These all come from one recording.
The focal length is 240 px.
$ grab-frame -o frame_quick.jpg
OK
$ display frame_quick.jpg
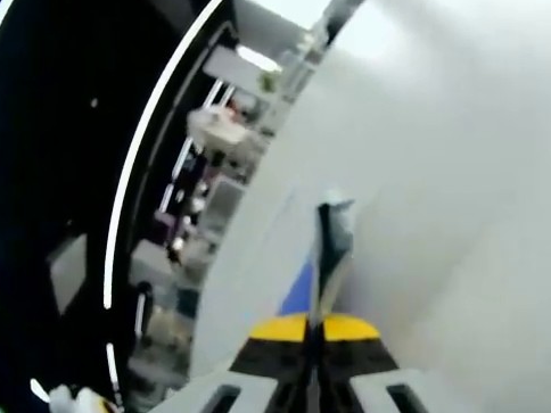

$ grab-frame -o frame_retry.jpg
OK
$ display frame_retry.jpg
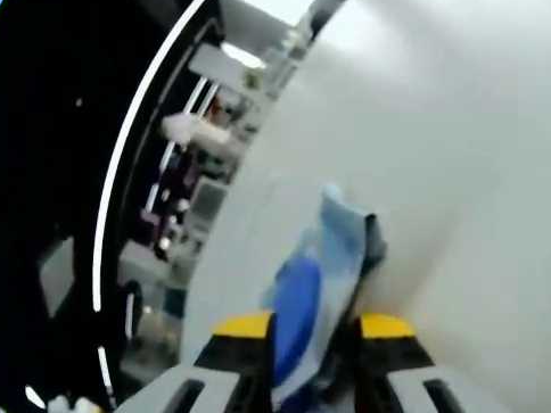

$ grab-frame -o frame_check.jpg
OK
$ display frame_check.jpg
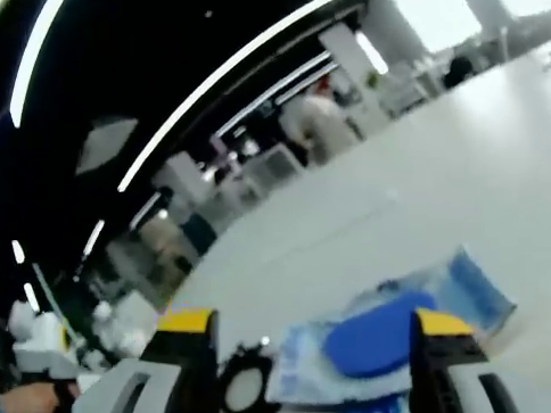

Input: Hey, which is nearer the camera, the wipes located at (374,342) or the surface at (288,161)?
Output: wipes located at (374,342)
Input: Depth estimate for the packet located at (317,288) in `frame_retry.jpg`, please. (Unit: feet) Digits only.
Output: 0.4
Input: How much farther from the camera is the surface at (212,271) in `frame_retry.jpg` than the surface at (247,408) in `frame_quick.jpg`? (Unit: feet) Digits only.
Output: 1.9
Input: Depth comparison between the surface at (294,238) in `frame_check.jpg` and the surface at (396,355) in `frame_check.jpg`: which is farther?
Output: surface at (294,238) in `frame_check.jpg`
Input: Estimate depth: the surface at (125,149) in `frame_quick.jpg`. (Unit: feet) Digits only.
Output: 11.7
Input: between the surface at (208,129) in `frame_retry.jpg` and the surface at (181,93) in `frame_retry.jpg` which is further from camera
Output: surface at (181,93) in `frame_retry.jpg`
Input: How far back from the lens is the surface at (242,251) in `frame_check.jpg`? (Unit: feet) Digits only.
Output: 2.3
